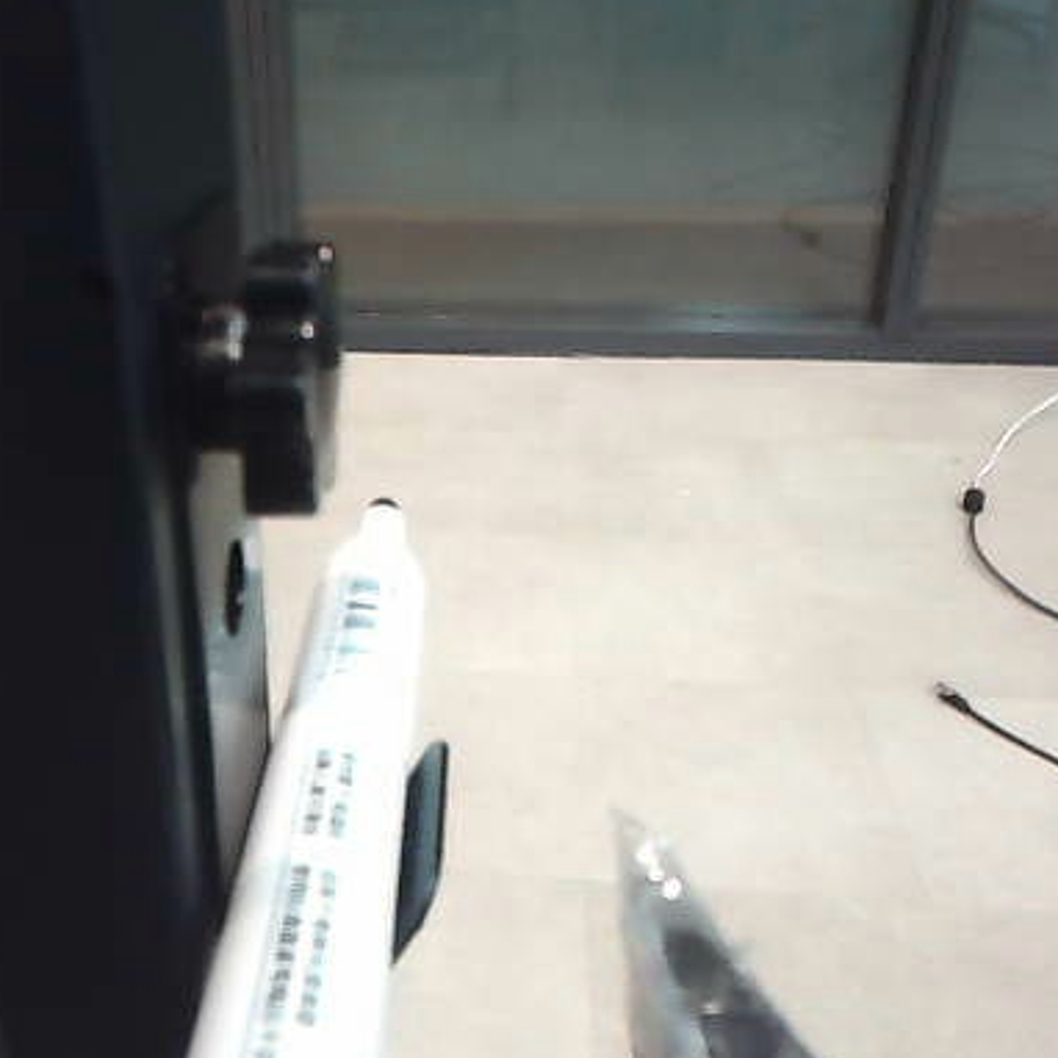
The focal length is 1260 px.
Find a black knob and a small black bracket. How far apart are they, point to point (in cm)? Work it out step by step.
Black knob: pixel (270, 347), depth: about 9.8 cm
Small black bracket: pixel (425, 799), depth: about 13.0 cm
Gap across the image: about 4.7 cm
Depth gap = 13.0 - 9.8 = 3.2 cm
Straight-line distance = sqrt(gap across the image^2 + depth gap^2) = sqrt(4.7^2 + 3.2^2) = 5.7 cm
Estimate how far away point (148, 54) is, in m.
0.087
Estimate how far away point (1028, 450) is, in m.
1.903
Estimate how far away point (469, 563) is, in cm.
165.8
